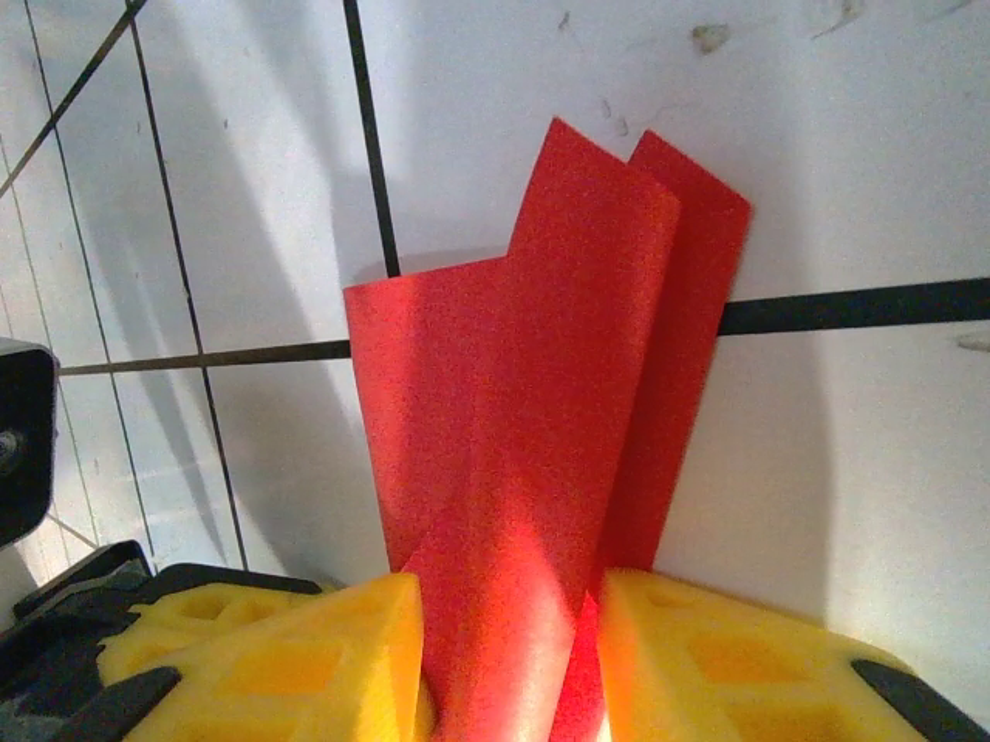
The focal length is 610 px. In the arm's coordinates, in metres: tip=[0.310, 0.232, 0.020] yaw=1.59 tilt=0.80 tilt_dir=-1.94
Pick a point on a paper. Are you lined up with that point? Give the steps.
Paper: at (526, 418)
Where the gripper would land if it went straight down: (508, 602)
Gap right in the picture ≈ 0.006 m
Gap up in the picture ≈ 0.031 m
Picture right, in the arm's axes = (cos(yaw), sin(yaw)) = (cos(1.59), sin(1.59)) = (-0.019, 1.000)
Picture up, in the arm's axes = (-sin(yaw), cos(yaw)) = (-1.000, -0.019)
Move = gap right * picture right + gap up * picture up = 0.006 * (-0.019, 1.000) + 0.031 * (-1.000, -0.019) = (-0.031, 0.005) m
Target = tip + move = (0.310, 0.232) + (-0.031, 0.005) = (0.279, 0.237) m
Length of the move = sqrt((-0.031)^2 + 0.005^2) = 0.031 m
Lined up (within 0.02 m)? 0.031 >= 0.02, so no
